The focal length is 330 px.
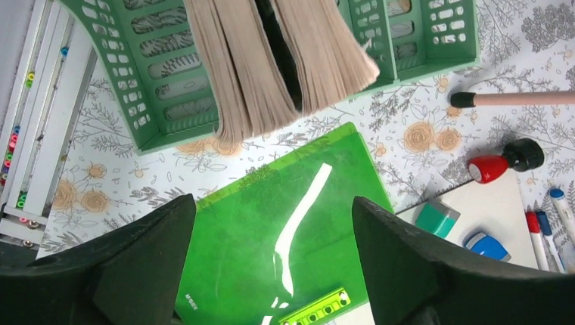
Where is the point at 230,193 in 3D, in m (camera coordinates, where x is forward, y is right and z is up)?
(0.399, -0.071, -0.038)

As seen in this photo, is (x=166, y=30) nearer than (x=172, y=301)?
No

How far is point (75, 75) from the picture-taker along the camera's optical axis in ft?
1.158

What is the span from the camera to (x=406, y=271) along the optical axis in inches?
3.48

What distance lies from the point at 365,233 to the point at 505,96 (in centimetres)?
32.1

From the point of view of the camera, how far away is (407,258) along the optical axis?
88mm

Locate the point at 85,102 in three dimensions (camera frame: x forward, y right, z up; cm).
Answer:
(34.7, -22.2, 6.6)

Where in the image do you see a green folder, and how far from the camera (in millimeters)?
[288, 227], 421 millimeters

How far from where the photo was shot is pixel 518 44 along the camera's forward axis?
0.399 metres

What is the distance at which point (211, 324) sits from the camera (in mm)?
440

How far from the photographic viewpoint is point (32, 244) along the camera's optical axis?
403 millimetres

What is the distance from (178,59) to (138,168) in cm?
13.5

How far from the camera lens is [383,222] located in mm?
108

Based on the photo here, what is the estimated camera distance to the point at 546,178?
18.22 inches

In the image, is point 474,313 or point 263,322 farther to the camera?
point 263,322

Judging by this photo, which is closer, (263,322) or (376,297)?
(376,297)

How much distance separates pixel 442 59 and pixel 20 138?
0.501 metres

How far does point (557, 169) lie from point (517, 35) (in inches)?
7.97
